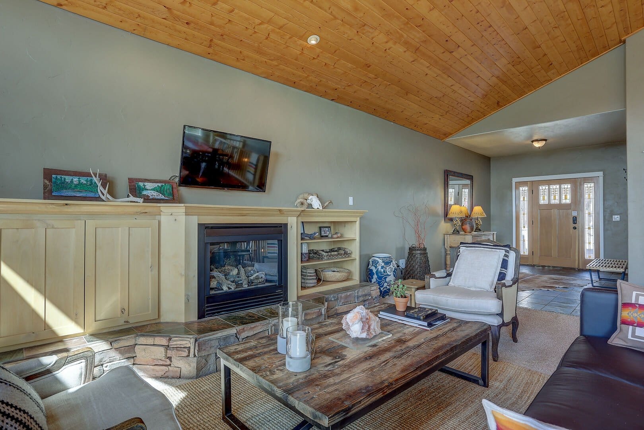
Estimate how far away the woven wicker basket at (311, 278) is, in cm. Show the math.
Edges: (300, 277), (323, 277)
Actual span: about 24.2 cm
Span in pixels = 323 - 300 = 23 px
Focal length: about 340 px
Distance from the camera = focal length * actual span / span in pixels = 340 * 24.2 / 23 = 357.7 cm
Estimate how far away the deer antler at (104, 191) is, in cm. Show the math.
Edges: (90, 170), (143, 202)
Actual span: about 45.7 cm
Span in pixels = sqrt((143 - 90)^2 + (202 - 170)^2) = 62 px
Distance from the camera = focal length * actual span / span in pixels = 340 * 45.7 / 62 = 250.6 cm
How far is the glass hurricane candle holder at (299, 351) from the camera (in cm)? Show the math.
Edges: (300, 325), (299, 372)
Actual span: about 20.5 cm
Span in pixels = sqrt((300 - 299)^2 + (372 - 325)^2) = 47 px
Distance from the camera = focal length * actual span / span in pixels = 340 * 20.5 / 47 = 148.3 cm
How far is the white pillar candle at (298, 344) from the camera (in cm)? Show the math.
Edges: (297, 330), (297, 358)
Actual span: about 12.1 cm
Span in pixels = 358 - 330 = 28 px
Distance from the camera = focal length * actual span / span in pixels = 340 * 12.1 / 28 = 146.9 cm
